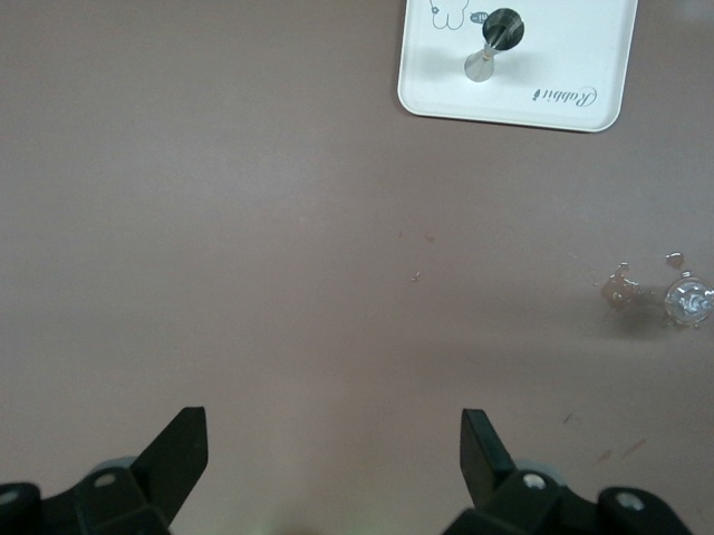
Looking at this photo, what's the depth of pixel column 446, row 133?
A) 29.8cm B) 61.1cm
B

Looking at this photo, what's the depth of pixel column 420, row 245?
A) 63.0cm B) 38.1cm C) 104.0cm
A

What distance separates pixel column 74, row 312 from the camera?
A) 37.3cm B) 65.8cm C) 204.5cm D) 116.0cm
B

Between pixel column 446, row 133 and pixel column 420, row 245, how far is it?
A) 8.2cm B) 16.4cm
B

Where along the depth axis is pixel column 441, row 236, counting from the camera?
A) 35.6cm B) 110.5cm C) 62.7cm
C

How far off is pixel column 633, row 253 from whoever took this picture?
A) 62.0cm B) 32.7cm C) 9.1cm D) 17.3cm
A

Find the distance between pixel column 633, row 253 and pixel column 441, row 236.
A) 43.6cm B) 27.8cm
B

